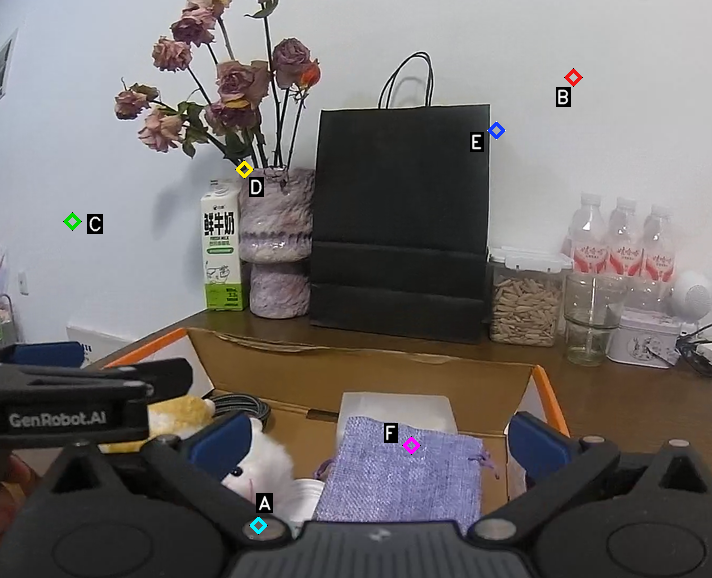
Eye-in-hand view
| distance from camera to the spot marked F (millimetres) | 232 |
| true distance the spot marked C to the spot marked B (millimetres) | 1292 |
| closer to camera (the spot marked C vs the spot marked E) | spot marked E |
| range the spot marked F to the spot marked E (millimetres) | 521 |
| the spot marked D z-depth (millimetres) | 614 |
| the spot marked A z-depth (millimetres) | 55 |
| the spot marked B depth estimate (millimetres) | 498 |
